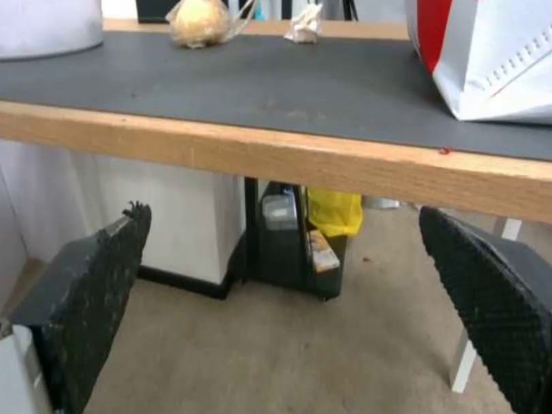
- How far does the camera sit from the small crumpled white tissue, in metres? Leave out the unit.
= 0.531
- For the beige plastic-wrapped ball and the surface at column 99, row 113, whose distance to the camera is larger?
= beige plastic-wrapped ball
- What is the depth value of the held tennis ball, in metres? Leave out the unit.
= Not in frame.
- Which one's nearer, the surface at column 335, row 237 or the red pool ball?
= Red pool ball not found.
